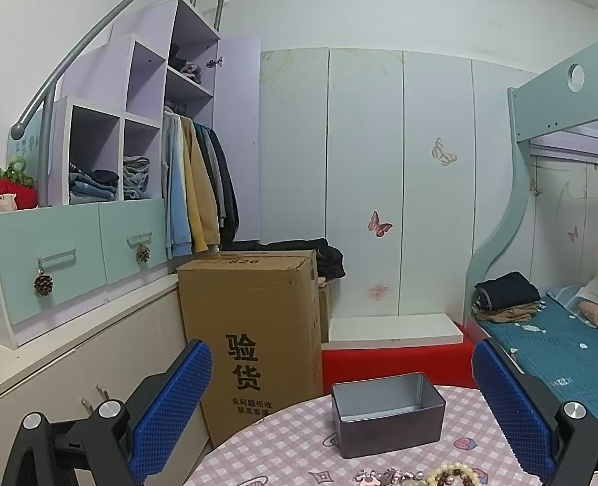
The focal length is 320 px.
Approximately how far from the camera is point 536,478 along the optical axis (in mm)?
237

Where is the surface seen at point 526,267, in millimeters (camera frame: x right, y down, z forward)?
(1295, 139, 1532)

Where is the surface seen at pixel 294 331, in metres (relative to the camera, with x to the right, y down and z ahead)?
(-0.019, 0.281, 1.019)

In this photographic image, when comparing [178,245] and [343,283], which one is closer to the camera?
[178,245]

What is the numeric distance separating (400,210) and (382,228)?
0.437 feet

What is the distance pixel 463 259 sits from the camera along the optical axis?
1.604 m

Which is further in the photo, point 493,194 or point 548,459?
point 493,194

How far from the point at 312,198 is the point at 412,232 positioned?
1.812ft

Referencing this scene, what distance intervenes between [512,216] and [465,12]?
1288 millimetres

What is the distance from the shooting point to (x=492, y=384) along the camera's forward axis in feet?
0.272

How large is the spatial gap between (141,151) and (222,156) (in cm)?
46.0

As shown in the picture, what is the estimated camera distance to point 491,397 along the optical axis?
83mm

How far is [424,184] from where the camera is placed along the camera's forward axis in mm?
1590

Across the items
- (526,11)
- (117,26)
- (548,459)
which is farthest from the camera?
(526,11)

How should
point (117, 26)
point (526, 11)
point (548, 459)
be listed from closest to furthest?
point (548, 459)
point (117, 26)
point (526, 11)

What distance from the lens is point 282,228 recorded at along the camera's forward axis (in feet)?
5.686

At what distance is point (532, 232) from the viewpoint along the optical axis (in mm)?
1501

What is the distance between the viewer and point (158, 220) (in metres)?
1.135

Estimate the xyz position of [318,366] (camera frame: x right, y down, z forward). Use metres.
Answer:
(0.068, 0.483, 1.214)

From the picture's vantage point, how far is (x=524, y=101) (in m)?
1.273

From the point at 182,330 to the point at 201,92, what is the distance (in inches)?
45.57

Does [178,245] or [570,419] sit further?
[178,245]

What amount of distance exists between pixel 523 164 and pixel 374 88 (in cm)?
93.1
